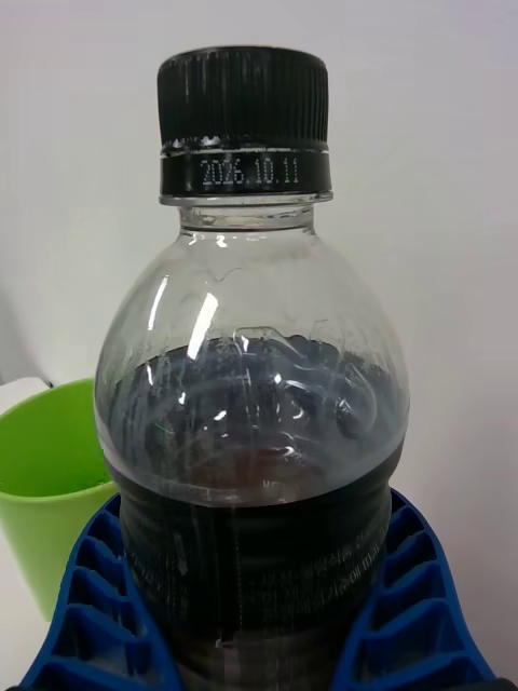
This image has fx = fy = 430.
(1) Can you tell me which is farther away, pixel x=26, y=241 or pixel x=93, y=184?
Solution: pixel x=26, y=241
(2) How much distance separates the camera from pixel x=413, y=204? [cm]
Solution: 22.9 cm
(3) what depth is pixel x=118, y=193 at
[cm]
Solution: 41.0 cm
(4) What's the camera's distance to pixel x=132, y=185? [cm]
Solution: 39.2 cm
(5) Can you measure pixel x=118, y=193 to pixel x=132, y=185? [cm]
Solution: 2.6 cm
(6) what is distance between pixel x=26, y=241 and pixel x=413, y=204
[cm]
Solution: 56.5 cm
